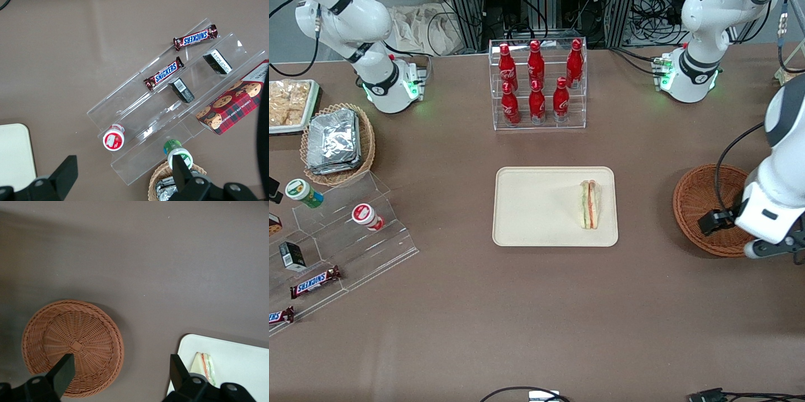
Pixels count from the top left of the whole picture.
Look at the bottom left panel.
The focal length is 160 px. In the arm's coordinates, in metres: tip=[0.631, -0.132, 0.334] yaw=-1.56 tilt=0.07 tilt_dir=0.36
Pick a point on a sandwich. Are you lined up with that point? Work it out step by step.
Sandwich: at (204, 368)
Going straight down, the gripper lands at: (133, 309)
Error right in the image ≈ 0.220 m
Error up in the image ≈ -0.194 m
Image right, in the arm's axes = (cos(yaw), sin(yaw)) = (cos(-1.56), sin(-1.56)) = (0.011, -1.000)
Image up, in the arm's axes = (-sin(yaw), cos(yaw)) = (1.000, 0.011)
Move = error right × image right + error up × image up = 0.220 × (0.011, -1.000) + (-0.194) × (1.000, 0.011) = (-0.192, -0.222) m
New position = tip + move = (0.631, -0.132) + (-0.192, -0.222) = (0.439, -0.354) m
Distance to move = √((-0.192)² + (-0.222)²) = 0.294 m
Lined up (within 0.02 m)? 0.294 ≥ 0.02, so no
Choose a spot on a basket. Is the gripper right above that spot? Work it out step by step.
Basket: at (73, 345)
Going straight down, the gripper lands at: (133, 309)
Error right in the image ≈ -0.185 m
Error up in the image ≈ -0.107 m
Image right, in the arm's axes = (cos(yaw), sin(yaw)) = (cos(-1.56), sin(-1.56)) = (0.011, -1.000)
Image up, in the arm's axes = (-sin(yaw), cos(yaw)) = (1.000, 0.011)
Move = error right × image right + error up × image up = -0.185 × (0.011, -1.000) + (-0.107) × (1.000, 0.011) = (-0.109, 0.184) m
New position = tip + move = (0.631, -0.132) + (-0.109, 0.184) = (0.522, 0.052) m
Distance to move = √((-0.109)² + 0.184²) = 0.214 m
Lined up (within 0.02 m)? 0.214 ≥ 0.02, so no
